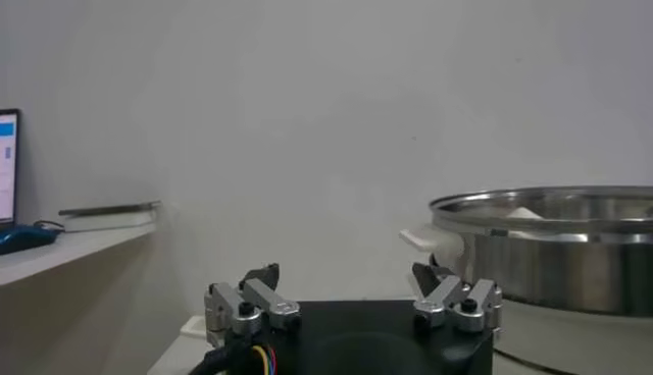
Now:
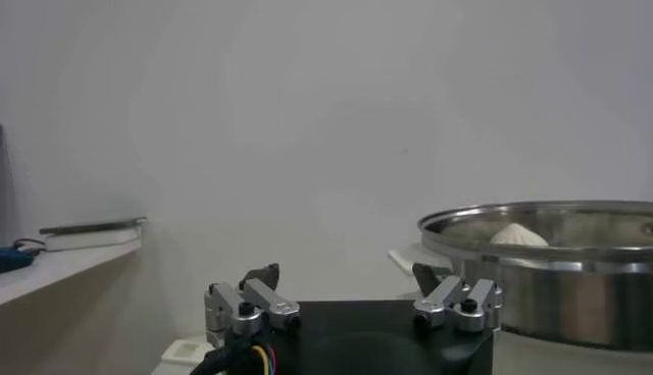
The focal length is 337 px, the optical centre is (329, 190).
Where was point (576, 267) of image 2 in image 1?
[582, 238]
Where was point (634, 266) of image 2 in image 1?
[637, 237]
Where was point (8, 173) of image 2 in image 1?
[28, 157]
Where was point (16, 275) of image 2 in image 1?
[43, 251]
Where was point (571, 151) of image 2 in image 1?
[579, 140]
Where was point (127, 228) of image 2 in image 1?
[142, 211]
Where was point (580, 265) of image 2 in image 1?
[585, 236]
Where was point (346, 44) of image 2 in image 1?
[357, 32]
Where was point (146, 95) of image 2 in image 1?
[160, 81]
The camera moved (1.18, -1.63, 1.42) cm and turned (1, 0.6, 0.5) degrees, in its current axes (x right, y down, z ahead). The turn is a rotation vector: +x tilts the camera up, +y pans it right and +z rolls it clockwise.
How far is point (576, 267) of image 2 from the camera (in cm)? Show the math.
Same point in image 1: (582, 238)
Lens distortion: small
Without the rotation = (582, 238) rotated by (-1, -0.6, -0.5) degrees = (578, 241)
Shift in y = 241 − 267 = -26 px
Pixels from centre = 241 − 190 = 51 px
Depth = (focal length × move down − pixels from centre × move ahead) / shift = (337 × (-1.63) − 51 × 1.42) / (-26) = (-549.31 − 72.42) / (-26) = -621.73 / (-26) = 23.9 cm
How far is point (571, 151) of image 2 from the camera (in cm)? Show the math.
Same point in image 1: (579, 140)
Lens distortion: small
Without the rotation = (579, 140) rotated by (-1, -0.6, -0.5) degrees = (573, 144)
Shift in y = 144 − 151 = -7 px, too small to triangulate
Depth ≈ 66.5 cm
